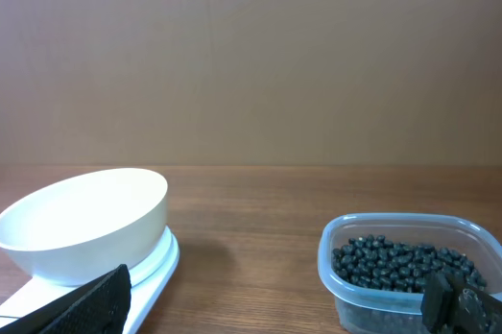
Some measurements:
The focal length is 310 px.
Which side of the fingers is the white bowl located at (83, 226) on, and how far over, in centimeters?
Left 25.2cm
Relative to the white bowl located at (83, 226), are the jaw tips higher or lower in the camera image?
Lower
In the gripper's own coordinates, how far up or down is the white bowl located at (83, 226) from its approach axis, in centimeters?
Down 15.4cm
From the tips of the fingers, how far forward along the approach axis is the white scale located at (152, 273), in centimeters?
18.8cm
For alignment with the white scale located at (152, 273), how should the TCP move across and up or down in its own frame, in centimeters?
Left 14.2cm / down 16.9cm
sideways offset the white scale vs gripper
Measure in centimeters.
Left 14.2cm
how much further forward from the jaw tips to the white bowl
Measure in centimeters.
25.3cm
